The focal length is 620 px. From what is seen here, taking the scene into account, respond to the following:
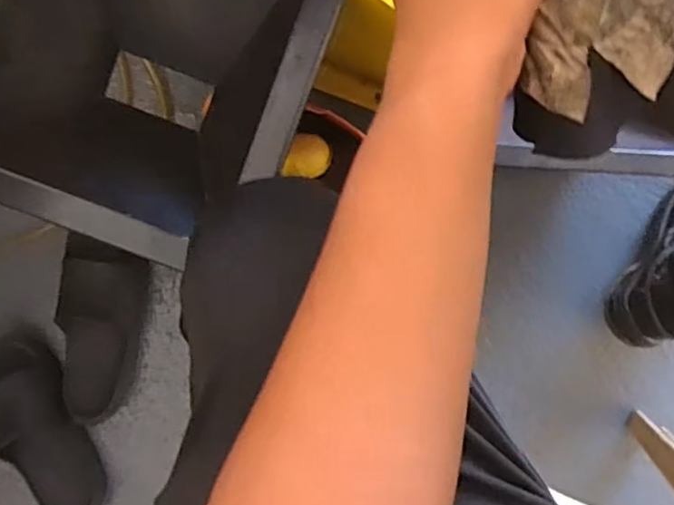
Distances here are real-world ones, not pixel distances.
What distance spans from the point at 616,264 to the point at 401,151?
754 mm

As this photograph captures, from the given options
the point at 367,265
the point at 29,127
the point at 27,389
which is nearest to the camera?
the point at 367,265

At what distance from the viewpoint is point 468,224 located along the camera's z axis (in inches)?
9.14

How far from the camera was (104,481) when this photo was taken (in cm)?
90.0

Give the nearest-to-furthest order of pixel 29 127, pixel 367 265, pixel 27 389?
pixel 367 265
pixel 29 127
pixel 27 389

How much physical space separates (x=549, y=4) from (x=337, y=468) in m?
0.191

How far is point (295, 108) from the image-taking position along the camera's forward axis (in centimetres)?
50.0

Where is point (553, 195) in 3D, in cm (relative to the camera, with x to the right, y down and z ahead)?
(30.7, -8.2, 85.8)

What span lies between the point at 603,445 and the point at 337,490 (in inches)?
30.22

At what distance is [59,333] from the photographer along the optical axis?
85.1 cm

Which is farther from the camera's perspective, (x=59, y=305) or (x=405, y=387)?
(x=59, y=305)

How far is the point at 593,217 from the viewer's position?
0.865 metres

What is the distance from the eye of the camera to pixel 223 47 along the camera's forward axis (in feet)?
2.004

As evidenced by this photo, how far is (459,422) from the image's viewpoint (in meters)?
0.255

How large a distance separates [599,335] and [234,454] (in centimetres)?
74.5

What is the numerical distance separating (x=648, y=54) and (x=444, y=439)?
17.9 centimetres

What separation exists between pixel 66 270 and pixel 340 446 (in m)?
0.714

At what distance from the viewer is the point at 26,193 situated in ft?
1.624

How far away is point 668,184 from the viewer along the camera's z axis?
2.783 ft

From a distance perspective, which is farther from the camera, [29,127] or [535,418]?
[535,418]

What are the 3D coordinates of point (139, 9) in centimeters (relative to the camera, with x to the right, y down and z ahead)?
(-18.2, -22.6, 56.4)

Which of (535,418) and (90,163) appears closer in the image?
(90,163)

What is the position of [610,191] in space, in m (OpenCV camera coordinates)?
(0.389, -0.088, 0.860)
